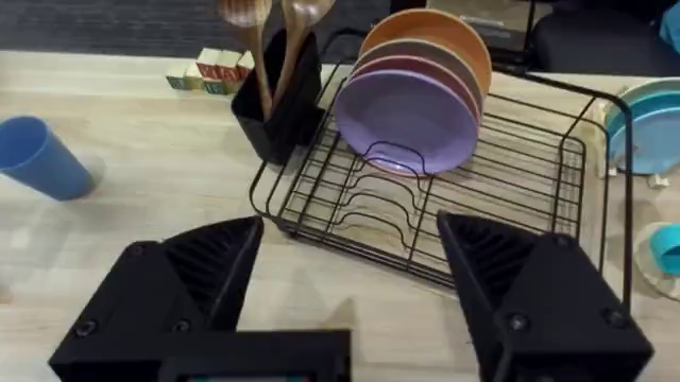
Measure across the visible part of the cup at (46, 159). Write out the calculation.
Real size ≈ 7.3 cm
Edge pixels: (33, 188), (58, 136)
Size in pixels = √((58 − 33)² + (188 − 136)²) = 58 px
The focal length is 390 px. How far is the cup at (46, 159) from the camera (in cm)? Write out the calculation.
Depth = focal length × real size ÷ size in pixels = 390 × 7.3 ÷ 58 = 49.1 cm
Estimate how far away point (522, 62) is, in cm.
143.9
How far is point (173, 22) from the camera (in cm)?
180.5
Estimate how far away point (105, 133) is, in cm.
58.4
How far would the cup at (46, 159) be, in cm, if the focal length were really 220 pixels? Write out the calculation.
Depth = focal length × real size ÷ size in pixels = 220 × 7.3 ÷ 58 = 27.7 cm
